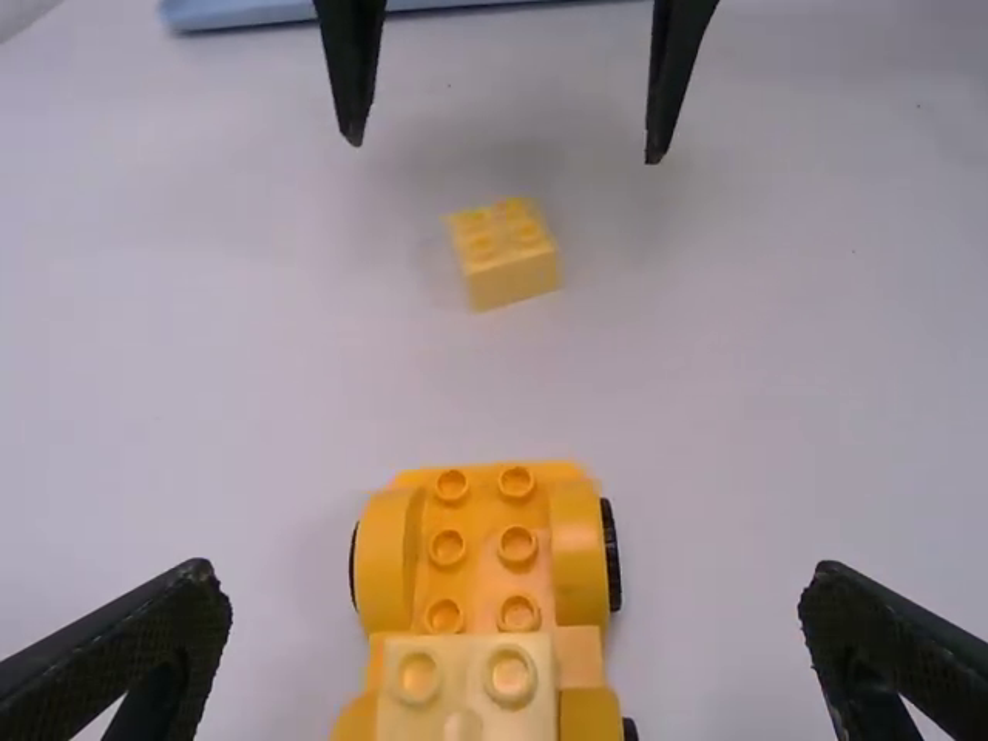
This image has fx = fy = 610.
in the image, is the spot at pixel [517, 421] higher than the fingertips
Yes.

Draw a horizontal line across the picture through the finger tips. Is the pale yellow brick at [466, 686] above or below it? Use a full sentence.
In the picture, the pale yellow brick at [466, 686] is below the finger tips.

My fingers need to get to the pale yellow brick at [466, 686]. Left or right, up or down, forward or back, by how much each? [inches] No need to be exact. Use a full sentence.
Reaching the pale yellow brick at [466, 686] means the fingers travel 0in to the left, 1in down and 0in forward.

